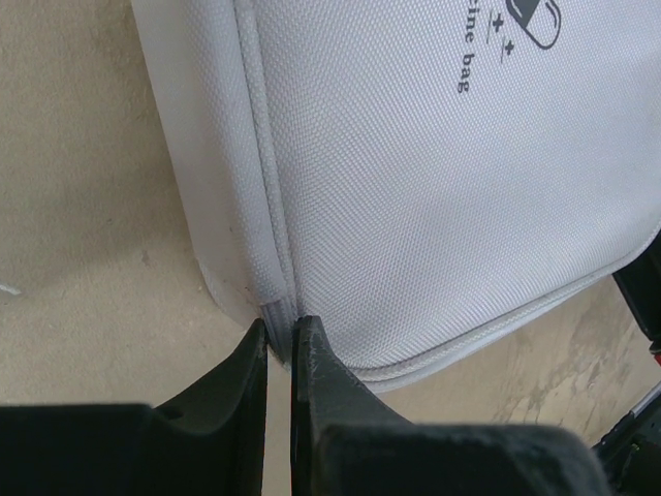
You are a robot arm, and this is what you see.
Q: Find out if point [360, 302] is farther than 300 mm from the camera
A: No
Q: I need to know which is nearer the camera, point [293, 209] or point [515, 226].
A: Going with point [293, 209].
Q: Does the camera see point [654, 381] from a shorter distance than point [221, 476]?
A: No
